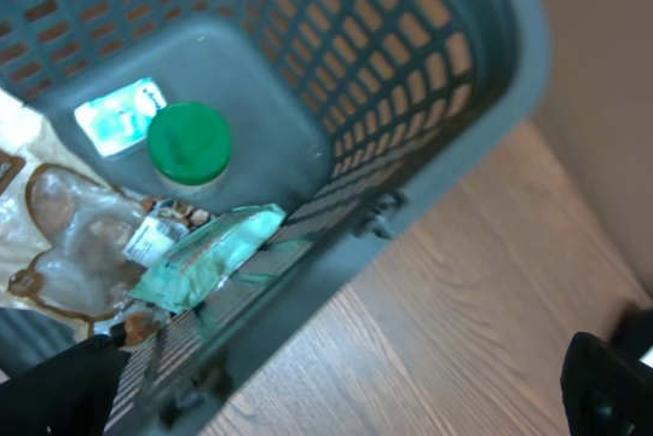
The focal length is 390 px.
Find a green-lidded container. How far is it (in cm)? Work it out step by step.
Pixel: (188, 135)
Opposite edges: (148, 147), (231, 147)
Span in the image = 231 - 148 = 83 px
True span: about 6.4 cm
Distance from the camera = focal length * true span / span in the image = 390 * 6.4 / 83 = 30.1 cm
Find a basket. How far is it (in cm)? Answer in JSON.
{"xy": [368, 91], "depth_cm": 34.2}
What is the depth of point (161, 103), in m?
0.369
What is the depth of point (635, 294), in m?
0.581
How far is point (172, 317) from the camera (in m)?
0.341
